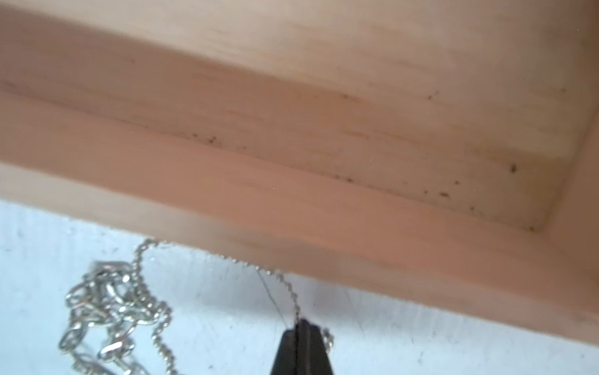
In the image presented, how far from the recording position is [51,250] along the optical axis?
11.2 centimetres

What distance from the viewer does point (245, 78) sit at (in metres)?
0.086

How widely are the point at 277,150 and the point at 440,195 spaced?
4.8 cm

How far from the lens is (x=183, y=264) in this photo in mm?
112

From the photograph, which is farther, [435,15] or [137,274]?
[137,274]

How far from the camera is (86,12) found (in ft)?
0.270

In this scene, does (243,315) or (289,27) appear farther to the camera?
(243,315)

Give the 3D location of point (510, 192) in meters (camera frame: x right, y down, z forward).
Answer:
(0.059, 0.001, 0.092)

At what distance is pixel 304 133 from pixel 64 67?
67mm

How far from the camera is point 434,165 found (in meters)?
0.092

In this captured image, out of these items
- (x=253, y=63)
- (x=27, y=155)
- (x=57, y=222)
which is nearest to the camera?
(x=27, y=155)

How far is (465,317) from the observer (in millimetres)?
115

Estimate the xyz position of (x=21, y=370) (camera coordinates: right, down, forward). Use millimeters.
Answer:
(-104, 63, 130)

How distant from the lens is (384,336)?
0.391ft

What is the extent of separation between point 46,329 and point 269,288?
82mm

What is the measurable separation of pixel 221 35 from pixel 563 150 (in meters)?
0.096

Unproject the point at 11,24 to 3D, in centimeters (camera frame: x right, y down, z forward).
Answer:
(-7.5, -4.0, 8.4)

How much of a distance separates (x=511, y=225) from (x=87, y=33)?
0.127 metres

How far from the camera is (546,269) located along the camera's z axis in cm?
7.6

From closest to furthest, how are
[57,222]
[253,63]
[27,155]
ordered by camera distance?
1. [27,155]
2. [253,63]
3. [57,222]

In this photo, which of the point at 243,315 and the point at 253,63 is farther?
the point at 243,315

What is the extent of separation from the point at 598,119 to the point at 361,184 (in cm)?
6.2

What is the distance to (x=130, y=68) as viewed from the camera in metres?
0.087
